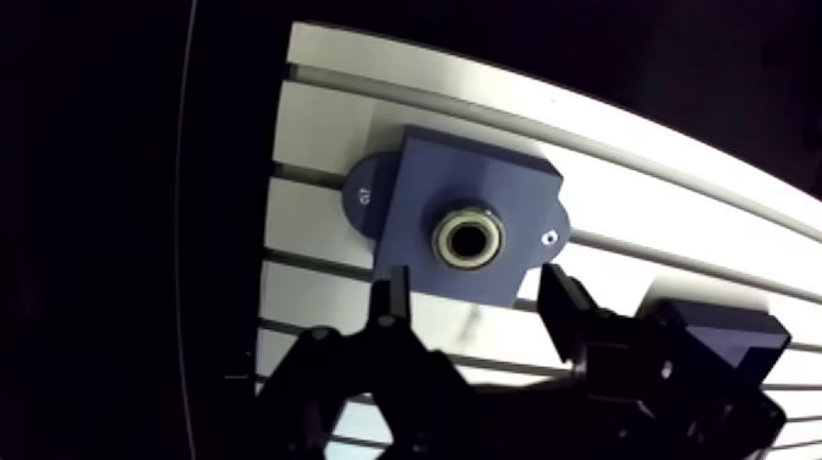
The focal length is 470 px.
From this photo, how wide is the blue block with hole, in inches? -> 3.1 inches.
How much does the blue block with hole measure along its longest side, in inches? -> 4.6 inches.
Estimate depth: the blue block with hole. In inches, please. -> 8.1 inches.
